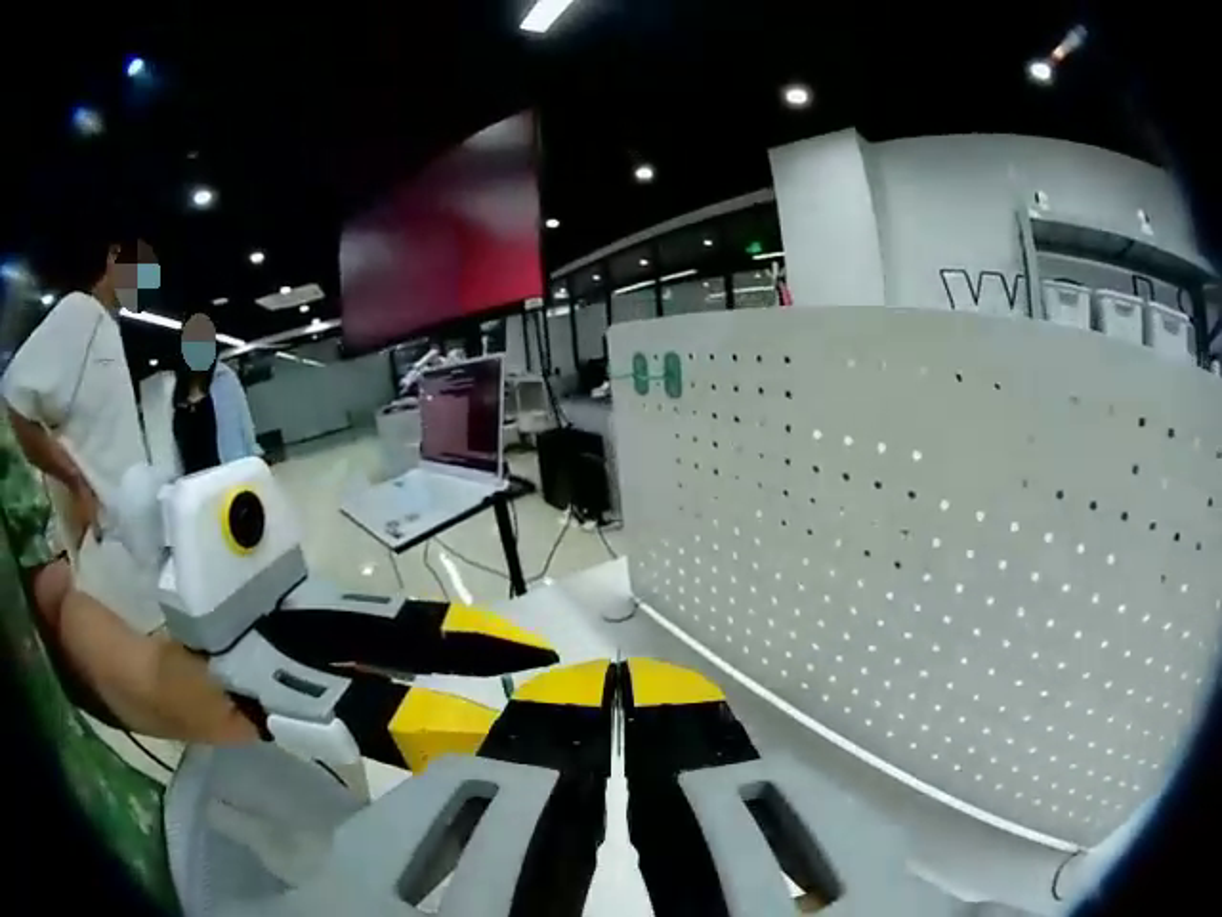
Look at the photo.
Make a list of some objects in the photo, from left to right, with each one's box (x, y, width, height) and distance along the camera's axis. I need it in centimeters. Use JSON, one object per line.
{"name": "large display screen", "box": [340, 113, 204, 239], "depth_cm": 55.5}
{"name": "silver laptop", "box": [342, 355, 164, 195], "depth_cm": 78.2}

